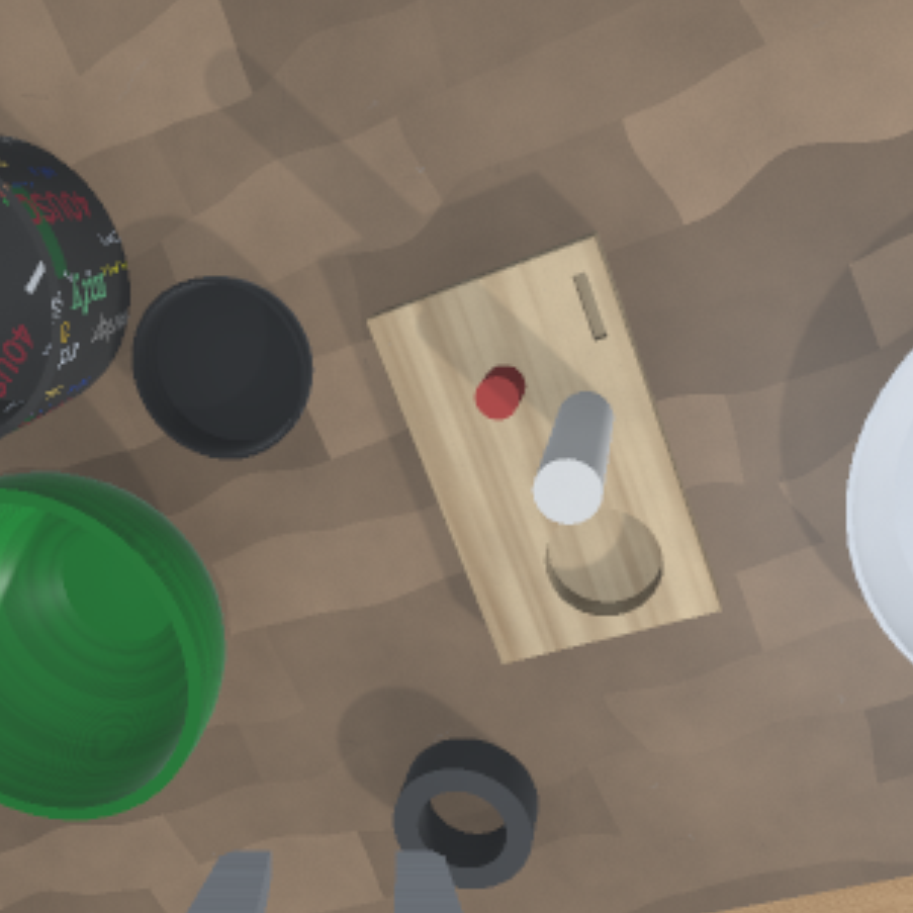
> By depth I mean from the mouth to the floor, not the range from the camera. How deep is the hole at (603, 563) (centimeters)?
1.1
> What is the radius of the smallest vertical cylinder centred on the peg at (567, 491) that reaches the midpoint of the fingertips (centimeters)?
2.2
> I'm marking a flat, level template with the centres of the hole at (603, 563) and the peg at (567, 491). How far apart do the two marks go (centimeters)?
4.8
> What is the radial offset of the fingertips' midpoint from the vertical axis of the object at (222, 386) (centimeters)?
10.0
